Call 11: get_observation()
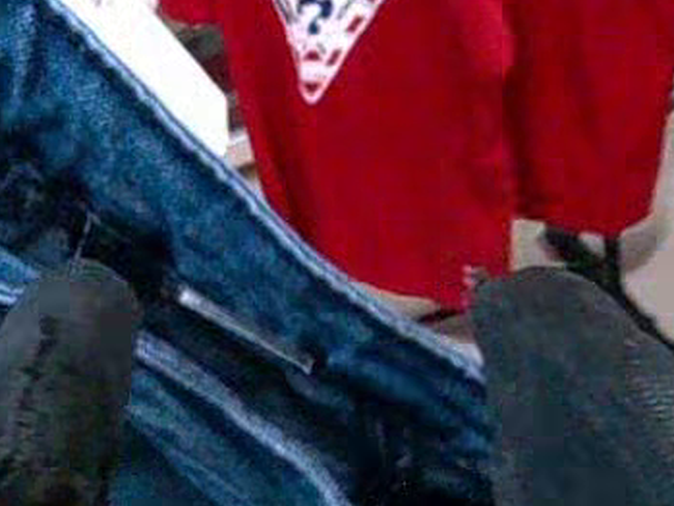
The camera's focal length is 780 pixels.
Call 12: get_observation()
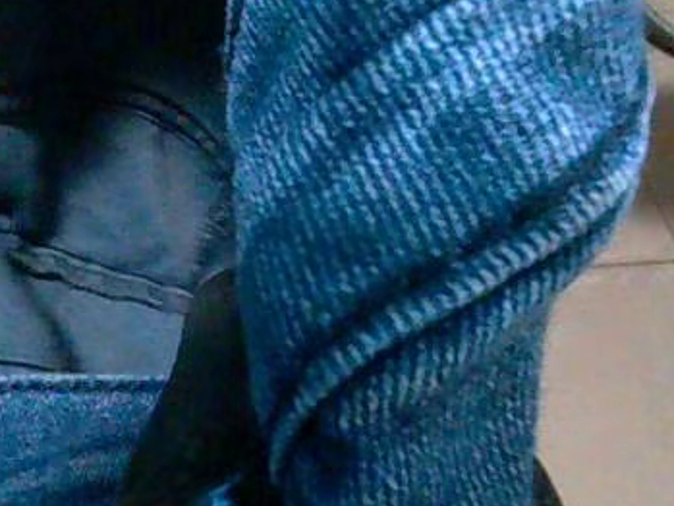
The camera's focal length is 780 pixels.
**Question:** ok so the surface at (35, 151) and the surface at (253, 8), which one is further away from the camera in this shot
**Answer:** the surface at (35, 151)

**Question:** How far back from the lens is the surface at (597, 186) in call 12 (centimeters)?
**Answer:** 5.9 cm

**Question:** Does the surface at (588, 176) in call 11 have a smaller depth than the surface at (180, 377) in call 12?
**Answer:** no

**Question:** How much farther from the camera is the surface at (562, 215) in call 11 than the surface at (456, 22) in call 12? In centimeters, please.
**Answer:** 81.6 cm

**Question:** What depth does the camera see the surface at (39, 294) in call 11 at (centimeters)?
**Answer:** 8.3 cm

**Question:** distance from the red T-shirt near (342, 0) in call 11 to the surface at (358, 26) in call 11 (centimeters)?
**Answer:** 2.7 cm

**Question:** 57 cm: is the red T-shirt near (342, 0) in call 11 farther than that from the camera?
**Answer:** yes

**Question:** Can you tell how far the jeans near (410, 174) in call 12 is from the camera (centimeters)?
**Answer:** 5.6 cm

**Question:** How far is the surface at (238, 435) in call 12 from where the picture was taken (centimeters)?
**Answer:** 6.2 cm

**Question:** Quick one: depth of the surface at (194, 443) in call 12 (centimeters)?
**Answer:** 6.2 cm

